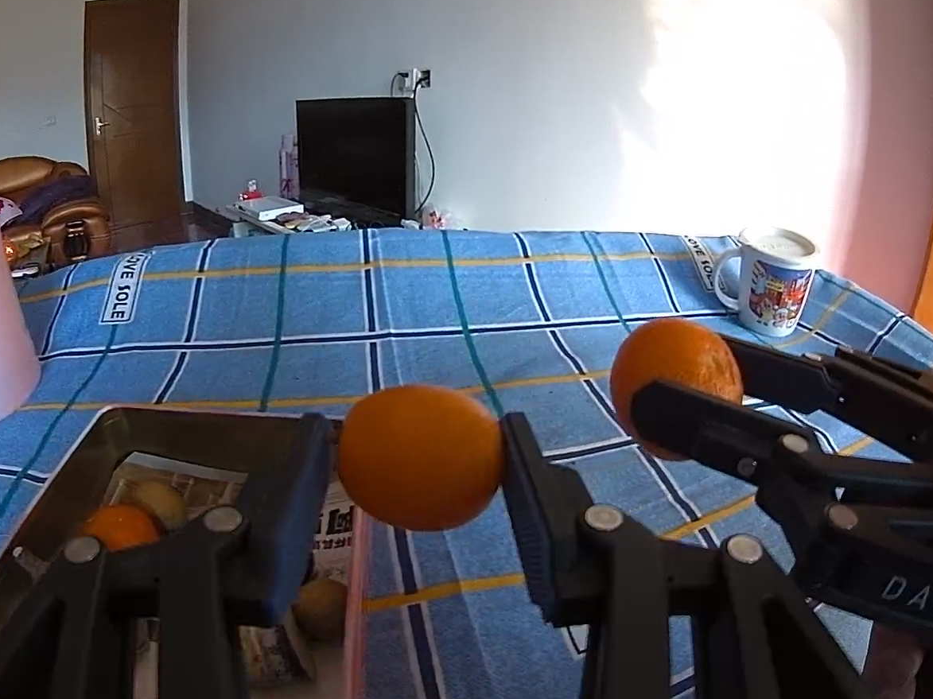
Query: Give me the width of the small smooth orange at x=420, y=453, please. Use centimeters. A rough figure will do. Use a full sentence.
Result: The small smooth orange at x=420, y=453 is roughly 4 cm across.
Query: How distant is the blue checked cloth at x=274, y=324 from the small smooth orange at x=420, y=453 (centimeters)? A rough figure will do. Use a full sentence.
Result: The segment joining the small smooth orange at x=420, y=453 and the blue checked cloth at x=274, y=324 has a length of 32 cm.
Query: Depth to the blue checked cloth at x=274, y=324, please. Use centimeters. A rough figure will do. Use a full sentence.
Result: Judging by eye, the blue checked cloth at x=274, y=324 is 40 cm from the camera.
